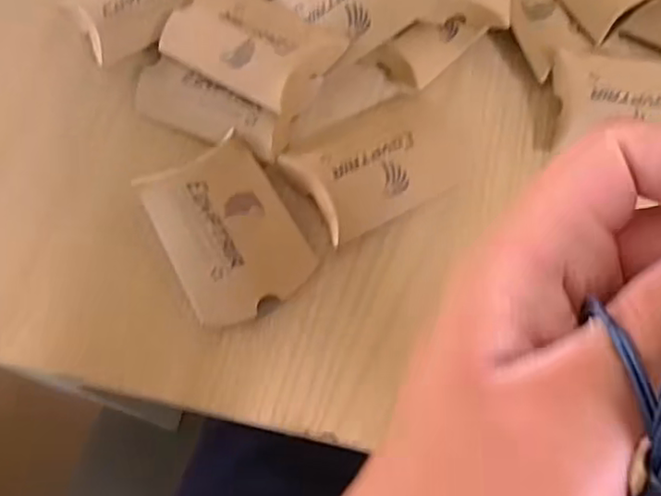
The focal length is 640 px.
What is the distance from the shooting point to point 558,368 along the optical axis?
120mm

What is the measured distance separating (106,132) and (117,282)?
0.083 metres

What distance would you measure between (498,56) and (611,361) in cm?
26.7

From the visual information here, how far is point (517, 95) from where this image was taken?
1.108 feet

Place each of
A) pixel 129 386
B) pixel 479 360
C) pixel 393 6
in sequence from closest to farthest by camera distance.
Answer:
pixel 479 360
pixel 129 386
pixel 393 6

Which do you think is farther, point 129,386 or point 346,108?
point 346,108

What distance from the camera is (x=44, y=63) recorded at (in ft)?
1.150

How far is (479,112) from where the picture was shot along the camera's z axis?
13.11 inches

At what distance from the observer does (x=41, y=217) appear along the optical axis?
1.073ft

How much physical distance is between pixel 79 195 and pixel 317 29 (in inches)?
5.81

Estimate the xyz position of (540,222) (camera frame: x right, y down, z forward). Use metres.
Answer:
(0.045, -0.006, 0.133)

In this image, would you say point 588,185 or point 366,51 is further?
point 366,51

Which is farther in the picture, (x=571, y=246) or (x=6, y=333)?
(x=6, y=333)

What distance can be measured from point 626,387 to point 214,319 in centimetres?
20.7

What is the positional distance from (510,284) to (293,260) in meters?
0.176

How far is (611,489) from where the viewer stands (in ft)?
0.381

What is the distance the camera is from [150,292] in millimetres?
304

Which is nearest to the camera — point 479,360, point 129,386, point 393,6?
point 479,360

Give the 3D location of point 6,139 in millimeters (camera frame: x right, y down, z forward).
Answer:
(-170, -58, 342)

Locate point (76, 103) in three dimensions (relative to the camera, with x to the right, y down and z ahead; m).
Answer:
(-0.135, -0.077, 0.342)

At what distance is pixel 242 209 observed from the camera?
30.1 cm

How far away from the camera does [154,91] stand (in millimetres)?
331

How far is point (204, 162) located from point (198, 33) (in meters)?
0.072
